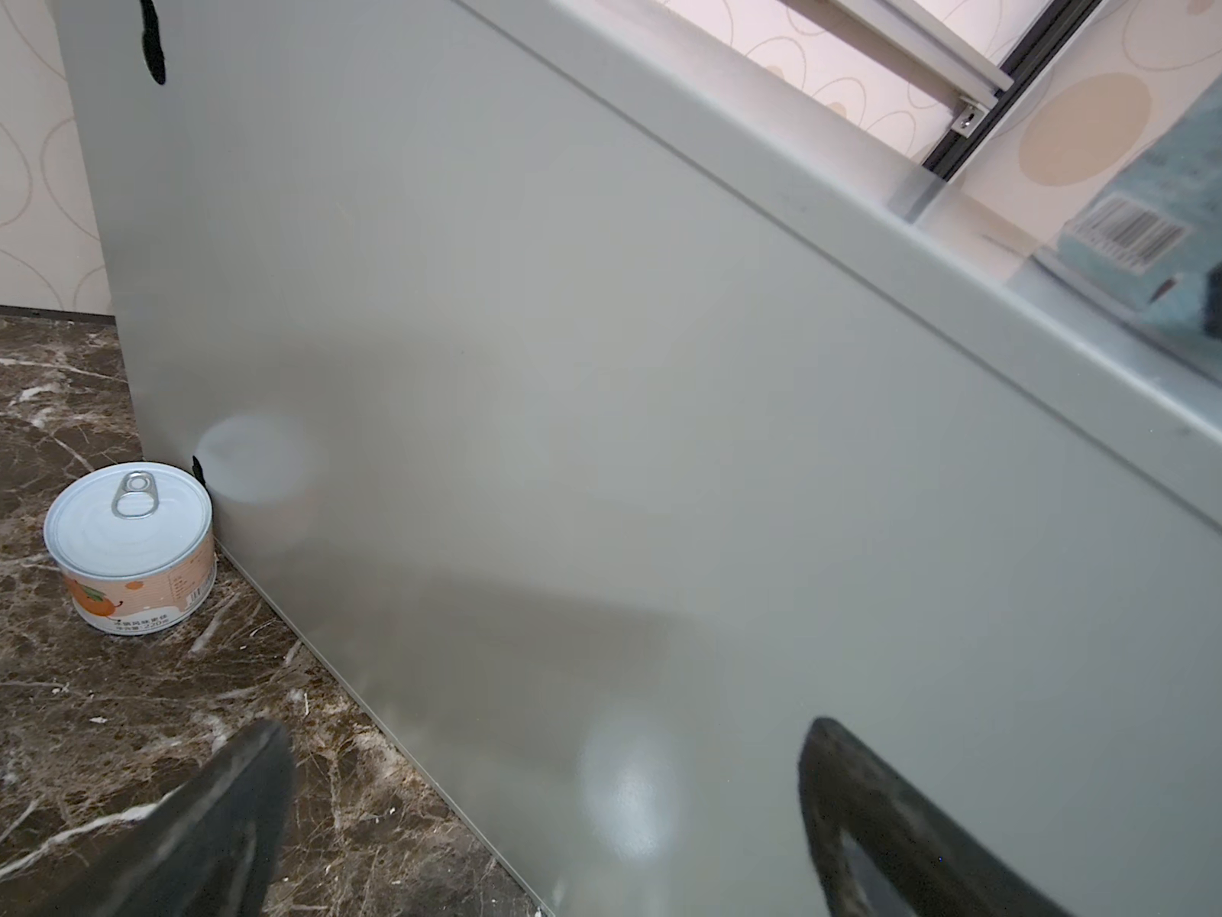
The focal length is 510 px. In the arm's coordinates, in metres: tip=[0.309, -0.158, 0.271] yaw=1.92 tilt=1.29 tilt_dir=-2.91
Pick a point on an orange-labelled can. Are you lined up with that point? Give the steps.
Orange-labelled can: at (130, 539)
Where the gripper would land if it went straight down: below the picture
Offset right in the picture ~ -0.162 m
Offset up in the picture ~ 0.147 m
Picture right, in the arm's axes = (cos(yaw), sin(yaw)) = (cos(1.92), sin(1.92)) = (-0.342, 0.940)
Picture up, in the arm's axes = (-sin(yaw), cos(yaw)) = (-0.940, -0.342)
Move = offset right * picture right + offset up * picture up = -0.162 * (-0.342, 0.940) + 0.147 * (-0.940, -0.342) = (-0.083, -0.203) m
Target = tip + move = (0.309, -0.158) + (-0.083, -0.203) = (0.226, -0.361) m
Distance to move = sqrt((-0.083)**2 + (-0.203)**2) = 0.219 m
Lined up (within 0.02 m)? 0.219 >= 0.02, so no
